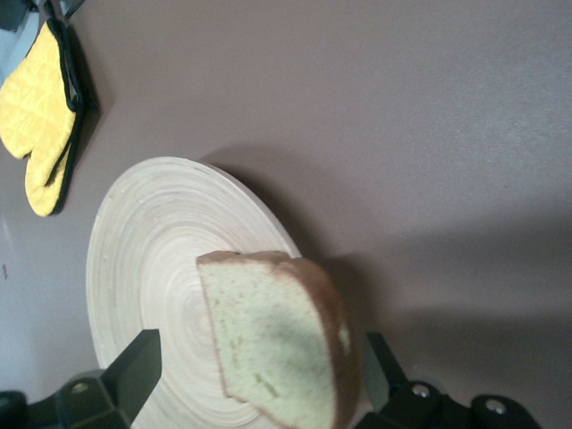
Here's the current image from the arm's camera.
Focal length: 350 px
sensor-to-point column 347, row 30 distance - 0.222 meters
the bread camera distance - 0.216 meters
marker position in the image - not visible
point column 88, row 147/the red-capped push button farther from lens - not in the image
